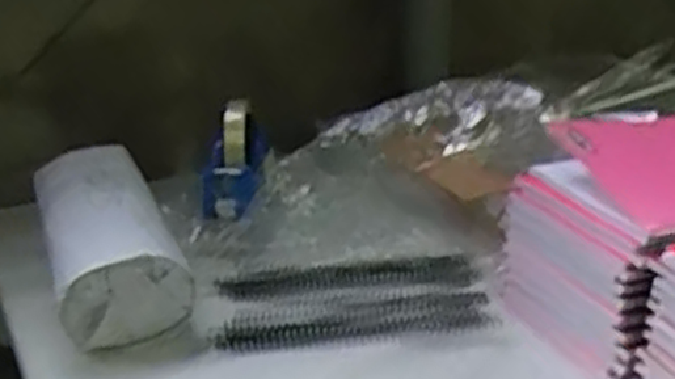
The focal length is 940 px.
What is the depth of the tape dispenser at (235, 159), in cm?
92.5
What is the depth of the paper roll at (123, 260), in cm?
83.8
